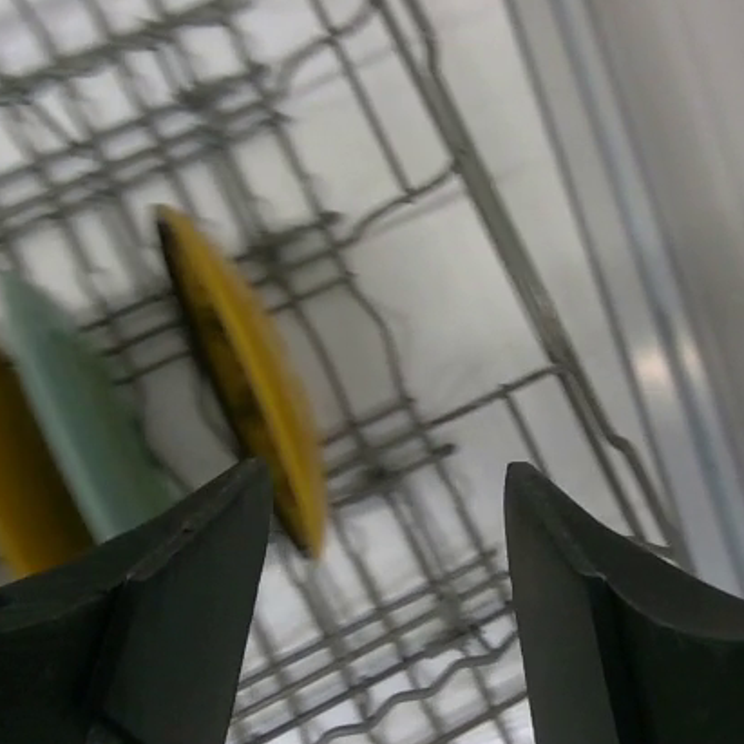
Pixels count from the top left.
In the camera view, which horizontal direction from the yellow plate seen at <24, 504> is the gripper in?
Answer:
right
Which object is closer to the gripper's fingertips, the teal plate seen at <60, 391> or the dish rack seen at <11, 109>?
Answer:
the teal plate
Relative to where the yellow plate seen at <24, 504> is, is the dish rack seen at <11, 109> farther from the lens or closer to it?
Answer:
farther
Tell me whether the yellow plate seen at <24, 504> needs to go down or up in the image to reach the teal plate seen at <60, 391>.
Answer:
up
